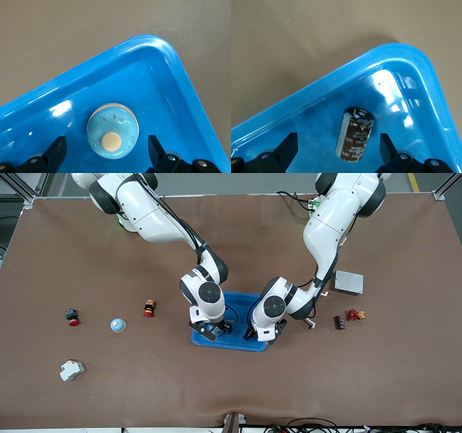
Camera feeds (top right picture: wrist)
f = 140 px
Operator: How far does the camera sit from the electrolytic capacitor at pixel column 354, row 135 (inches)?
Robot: Looks like 4.9 inches.
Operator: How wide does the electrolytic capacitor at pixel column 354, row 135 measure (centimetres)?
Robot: The electrolytic capacitor at pixel column 354, row 135: about 2.7 centimetres.
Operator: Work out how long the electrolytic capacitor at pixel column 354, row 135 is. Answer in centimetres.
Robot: I make the electrolytic capacitor at pixel column 354, row 135 about 5.2 centimetres.
